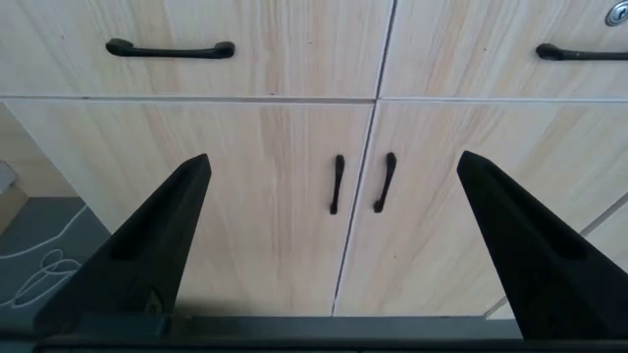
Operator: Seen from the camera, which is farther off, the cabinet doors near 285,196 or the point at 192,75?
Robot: the cabinet doors near 285,196
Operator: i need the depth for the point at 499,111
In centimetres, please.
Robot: 44.5 cm
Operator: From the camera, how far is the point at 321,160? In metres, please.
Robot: 0.488 m
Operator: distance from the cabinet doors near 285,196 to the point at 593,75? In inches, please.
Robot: 17.8 in
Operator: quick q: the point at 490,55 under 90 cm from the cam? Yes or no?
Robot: yes
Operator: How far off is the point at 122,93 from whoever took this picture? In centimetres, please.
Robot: 39.1 cm
